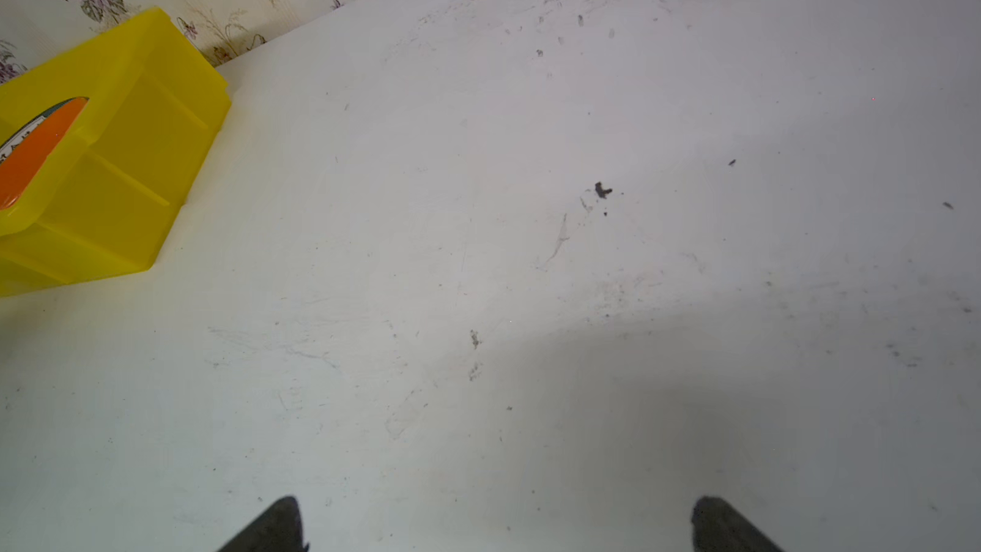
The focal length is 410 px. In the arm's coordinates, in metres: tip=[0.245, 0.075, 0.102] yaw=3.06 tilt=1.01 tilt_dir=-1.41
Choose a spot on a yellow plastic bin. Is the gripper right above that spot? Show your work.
Yellow plastic bin: at (44, 196)
Going straight down, the gripper lands at: (573, 520)
Offset right in the picture: about -0.358 m
Offset up in the picture: about 0.199 m
Picture right, in the arm's axes = (cos(yaw), sin(yaw)) = (cos(3.06), sin(3.06)) = (-0.997, 0.082)
Picture up, in the arm's axes = (-sin(yaw), cos(yaw)) = (-0.082, -0.997)
Move = offset right * picture right + offset up * picture up = -0.358 * (-0.997, 0.082) + 0.199 * (-0.082, -0.997) = (0.341, -0.228) m
New position = tip + move = (0.245, 0.075) + (0.341, -0.228) = (0.586, -0.153) m
Distance to move = sqrt(0.341^2 + (-0.228)^2) = 0.410 m
Lined up (within 0.02 m)? 0.410 >= 0.02, so no
